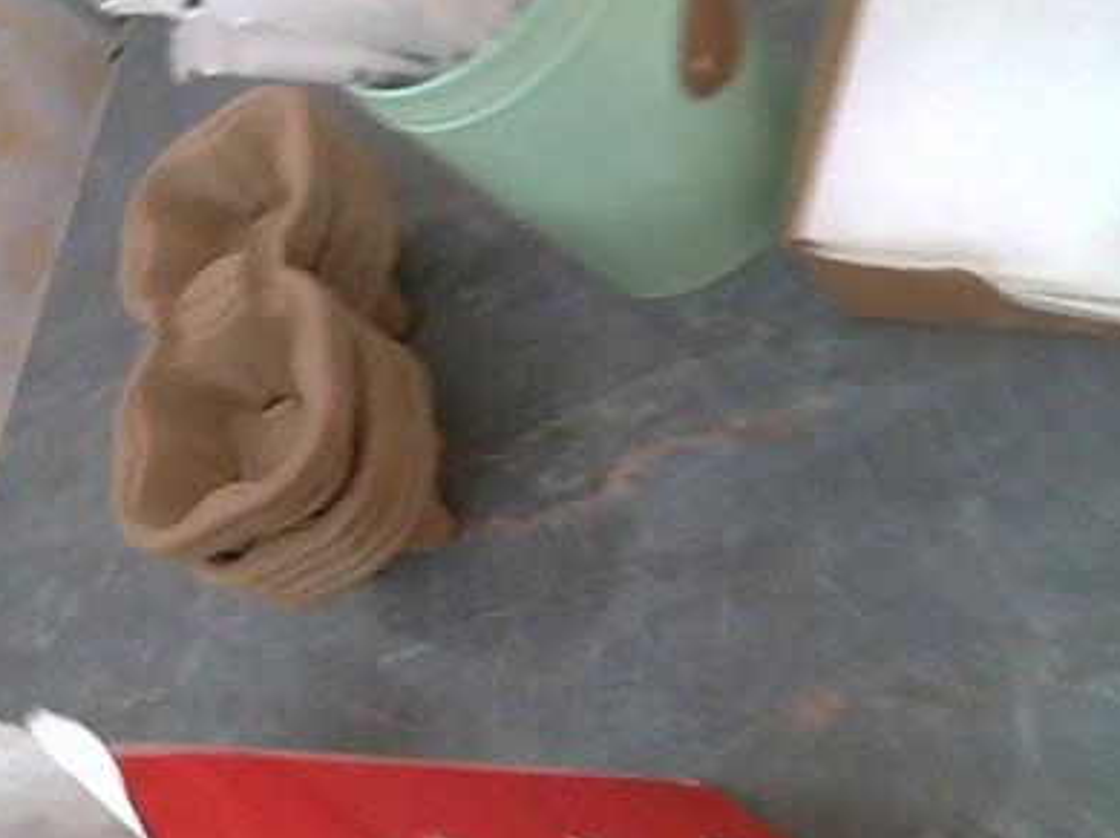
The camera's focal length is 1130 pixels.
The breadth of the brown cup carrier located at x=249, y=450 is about 123 mm.
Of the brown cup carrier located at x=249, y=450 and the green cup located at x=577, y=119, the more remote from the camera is the brown cup carrier.
